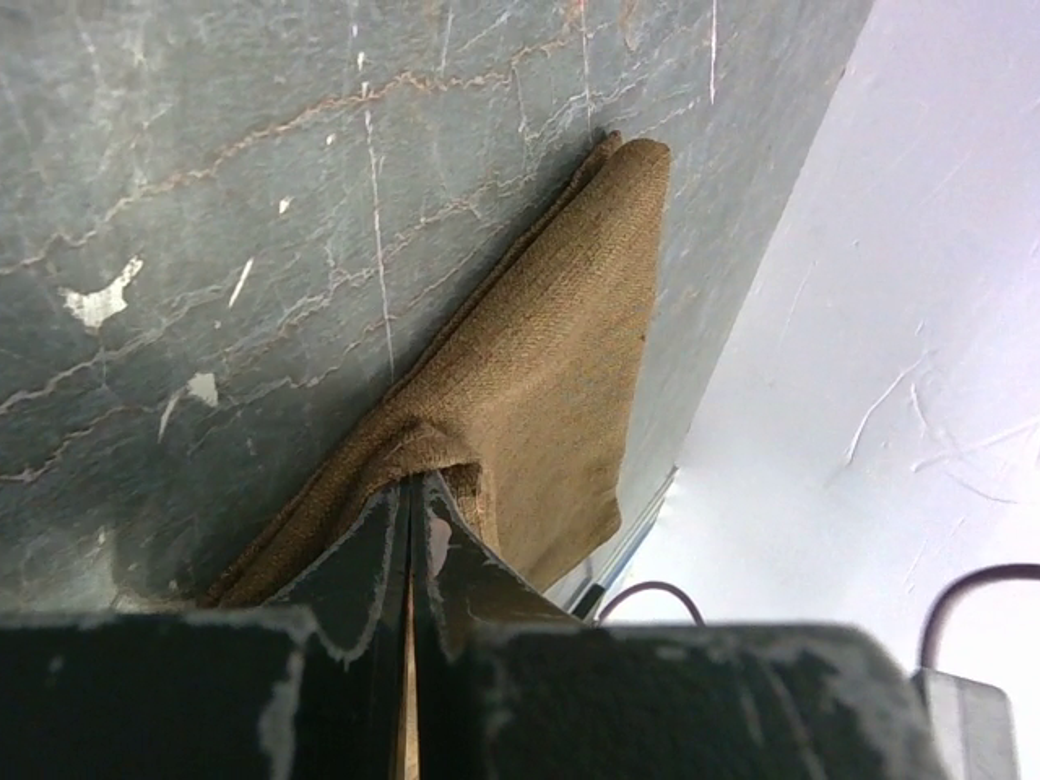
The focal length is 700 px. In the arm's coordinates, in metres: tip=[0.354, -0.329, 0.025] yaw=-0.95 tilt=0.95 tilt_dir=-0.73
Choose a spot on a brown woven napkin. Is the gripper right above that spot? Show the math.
Brown woven napkin: at (506, 410)
Spot straight below the gripper: (356, 451)
Gap right in the image ≈ 0.040 m
Gap up in the image ≈ -0.009 m, ignoring height (the point only appears above the landing spot because of the viewpoint)
Image right, in the arm's axes = (cos(yaw), sin(yaw)) = (cos(-0.95), sin(-0.95)) = (0.582, -0.813)
Image up, in the arm's axes = (-sin(yaw), cos(yaw)) = (0.813, 0.582)
Move = gap right × image right + gap up × image up = 0.040 × (0.582, -0.813) + (-0.009) × (0.813, 0.582) = (0.016, -0.038) m
Goal = tip + move = (0.354, -0.329) + (0.016, -0.038) = (0.370, -0.367) m
Length of the move = √(0.016² + (-0.038)²) = 0.041 m
Lined up (within 0.02 m)? 0.041 ≥ 0.02, so no
